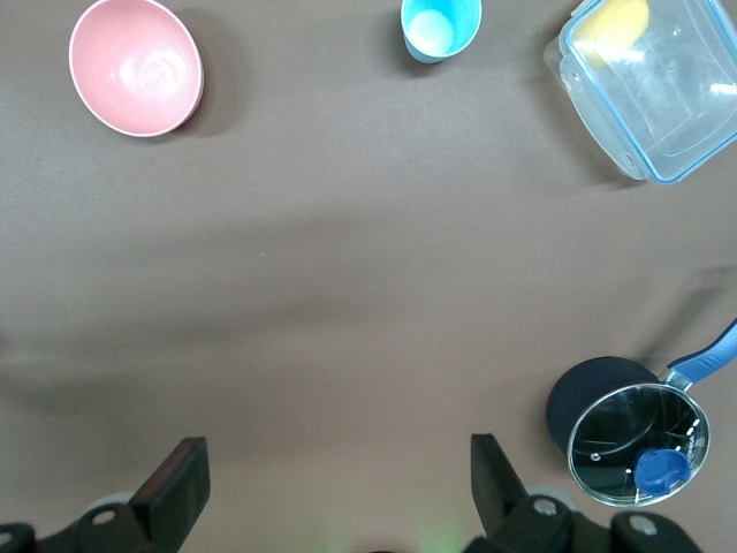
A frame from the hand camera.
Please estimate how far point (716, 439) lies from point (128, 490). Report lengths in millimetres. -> 863 millimetres.
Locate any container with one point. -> (651, 82)
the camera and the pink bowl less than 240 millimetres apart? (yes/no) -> No.
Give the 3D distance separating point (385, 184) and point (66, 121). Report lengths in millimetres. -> 384 millimetres.
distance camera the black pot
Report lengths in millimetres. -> 606 millimetres.
